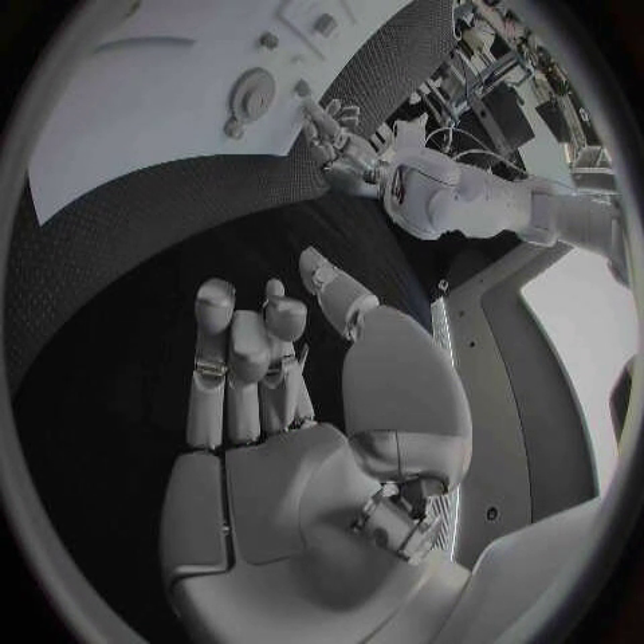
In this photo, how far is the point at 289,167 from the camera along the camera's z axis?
34.0 cm

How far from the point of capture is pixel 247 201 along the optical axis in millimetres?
328

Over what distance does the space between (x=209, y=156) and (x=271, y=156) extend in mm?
132

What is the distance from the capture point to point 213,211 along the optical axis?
263 mm

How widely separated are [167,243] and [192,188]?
0.09 meters

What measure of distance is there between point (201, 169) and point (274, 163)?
0.16m

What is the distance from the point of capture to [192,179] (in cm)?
17.7

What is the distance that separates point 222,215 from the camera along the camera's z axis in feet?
0.95

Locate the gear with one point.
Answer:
(251,98)

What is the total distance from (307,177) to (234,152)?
29.9 centimetres

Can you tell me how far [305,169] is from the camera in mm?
403

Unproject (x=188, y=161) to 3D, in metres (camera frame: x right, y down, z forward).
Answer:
(-0.157, -0.155, 0.153)

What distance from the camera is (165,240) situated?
0.21 m

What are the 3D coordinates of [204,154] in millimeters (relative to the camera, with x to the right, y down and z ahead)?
(-140, -165, 161)

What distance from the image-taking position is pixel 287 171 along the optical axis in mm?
352
